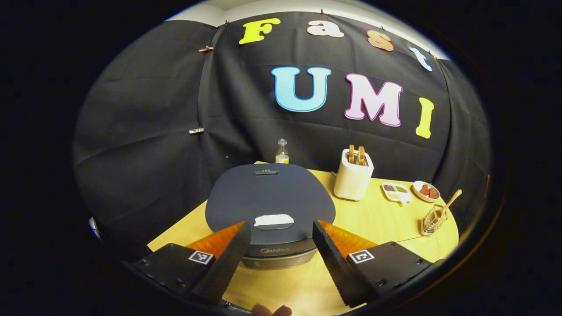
which one closer to camera, the lidded rice cooker seen at (269, 206) or the point at (304, 265)? Answer in JSON. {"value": "lidded rice cooker seen at (269, 206)"}
For the point at (369, 131) and the point at (263, 157), which is farther from the camera? Answer in JSON. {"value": "point at (263, 157)"}
quick check: the point at (320, 214) or the point at (181, 98) closer to cam? Answer in JSON. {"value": "point at (320, 214)"}
At what distance from the camera does the point at (170, 104) appear (cm)? A rough figure will do. Answer in JSON. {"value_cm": 54}
How far is the point at (186, 95) from me, looking through this camera (cm)? A rough figure will do. Answer in JSON. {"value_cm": 63}
how far apart the point at (170, 104) and the lidded rice cooker seen at (269, 206)
Use cm. A rough figure will do. Answer in JSON. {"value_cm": 83}
